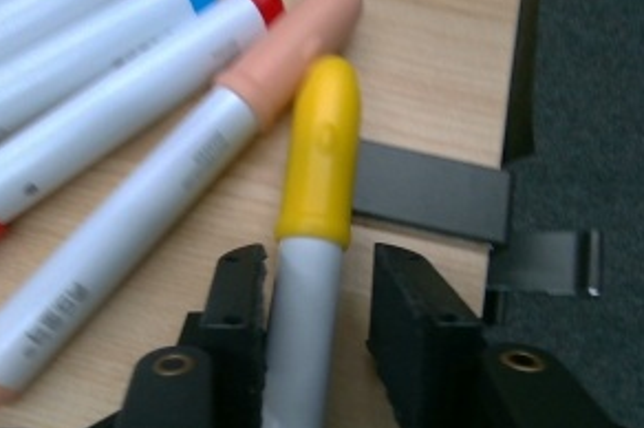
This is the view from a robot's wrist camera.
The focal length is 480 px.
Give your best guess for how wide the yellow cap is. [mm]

15 mm

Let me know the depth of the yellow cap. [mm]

The camera is 111 mm from the yellow cap.

